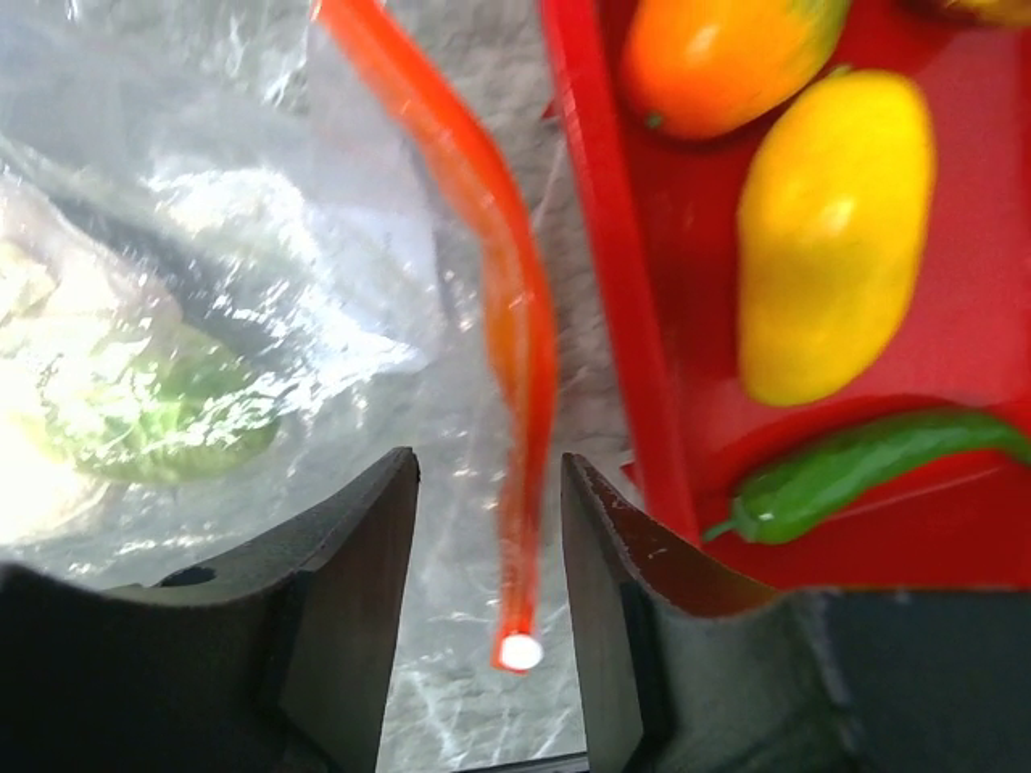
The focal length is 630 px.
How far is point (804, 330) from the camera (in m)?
0.22
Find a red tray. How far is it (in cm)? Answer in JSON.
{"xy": [619, 290], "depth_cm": 18.5}
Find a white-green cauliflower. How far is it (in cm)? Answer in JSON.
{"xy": [129, 405], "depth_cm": 25.2}
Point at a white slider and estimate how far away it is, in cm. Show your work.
Pixel: (517, 651)
Edge pixels: (501, 652), (542, 652)
Size in pixels = 542 - 501 = 41 px
True size ~ 1.5 cm
Distance = focal length * true size / size in pixels = 630 * 1.5 / 41 = 23.0 cm
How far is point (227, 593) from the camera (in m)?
0.07
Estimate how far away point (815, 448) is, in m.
0.27
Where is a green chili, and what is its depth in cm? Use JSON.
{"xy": [854, 475], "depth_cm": 25.8}
